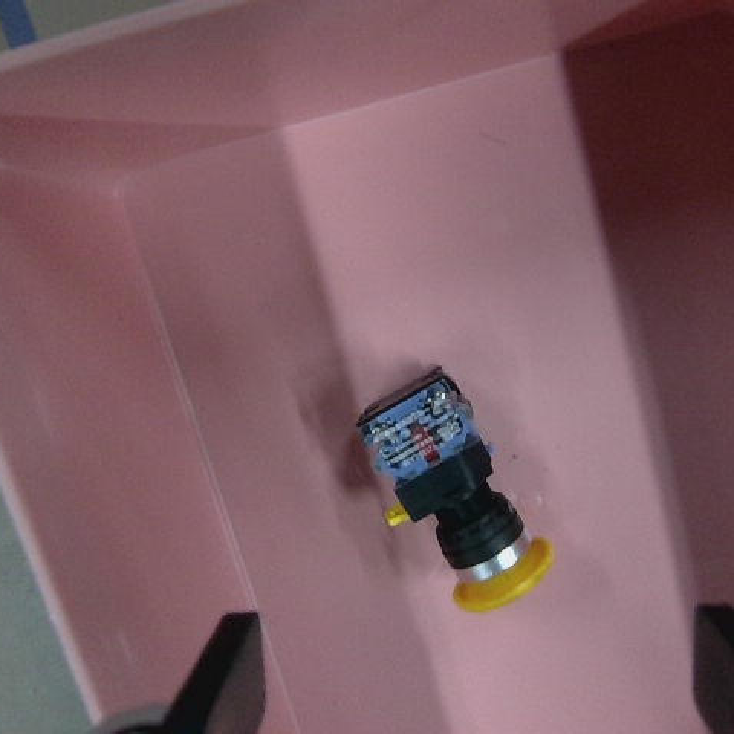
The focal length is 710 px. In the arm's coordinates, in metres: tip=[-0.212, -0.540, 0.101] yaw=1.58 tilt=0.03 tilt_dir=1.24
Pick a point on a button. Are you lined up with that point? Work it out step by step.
Button: pixel (450, 488)
Going straight down, the gripper lands at: (452, 520)
Offset right in the image ≈ -0.001 m
Offset up in the image ≈ 0.011 m
Image right, in the arm's axes = (cos(yaw), sin(yaw)) = (cos(1.58), sin(1.58)) = (-0.009, 1.000)
Image up, in the arm's axes = (-sin(yaw), cos(yaw)) = (-1.000, -0.009)
Move = offset right × image right + offset up × image up = -0.001 × (-0.009, 1.000) + 0.011 × (-1.000, -0.009) = (-0.011, -0.001) m
New position = tip + move = (-0.212, -0.540) + (-0.011, -0.001) = (-0.223, -0.541) m
Length of the move = √((-0.011)² + (-0.001)²) = 0.011 m
Lined up (within 0.02 m)? 0.011 < 0.02, so yes
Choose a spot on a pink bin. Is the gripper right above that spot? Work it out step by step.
Pink bin: pixel (156, 384)
Going straight down, the gripper lands at: (452, 520)
Offset right in the image ≈ -0.098 m
Offset up in the image ≈ 0.046 m
Image right, in the arm's axes = (cos(yaw), sin(yaw)) = (cos(1.58), sin(1.58)) = (-0.009, 1.000)
Image up, in the arm's axes = (-sin(yaw), cos(yaw)) = (-1.000, -0.009)
Move = offset right × image right + offset up × image up = -0.098 × (-0.009, 1.000) + 0.046 × (-1.000, -0.009) = (-0.045, -0.098) m
New position = tip + move = (-0.212, -0.540) + (-0.045, -0.098) = (-0.257, -0.638) m
Length of the move = √((-0.045)² + (-0.098)²) = 0.108 m
Lined up (within 0.02 m)? 0.108 ≥ 0.02, so no
